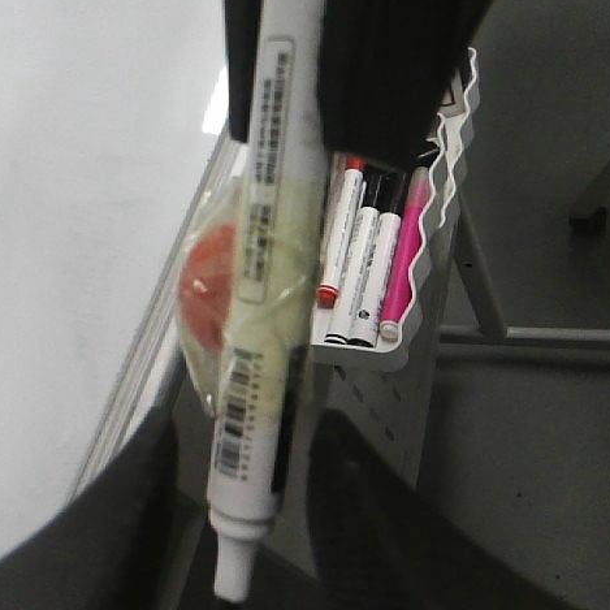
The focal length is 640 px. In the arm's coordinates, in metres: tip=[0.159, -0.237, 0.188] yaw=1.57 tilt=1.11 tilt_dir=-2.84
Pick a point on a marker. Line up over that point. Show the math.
Marker: pixel (351, 187)
Going straight down, the gripper lands at: (241, 454)
Error right in the image ≈ -0.039 m (as if seen from straight overhead; perspective puts the point's pixel right of the landing spot)
Error up in the image ≈ 0.295 m
Image right, in the arm's axes = (cos(yaw), sin(yaw)) = (cos(1.57), sin(1.57)) = (0.001, 1.000)
Image up, in the arm's axes = (-sin(yaw), cos(yaw)) = (-1.000, 0.001)
Move = error right × image right + error up × image up = -0.039 × (0.001, 1.000) + 0.295 × (-1.000, 0.001) = (-0.295, -0.039) m
Goal = tip + move = (0.159, -0.237) + (-0.295, -0.039) = (-0.136, -0.276) m
Length of the move = √((-0.295)² + (-0.039)²) = 0.298 m
Lined up before the move (within 0.02 m)? 0.298 ≥ 0.02, so no
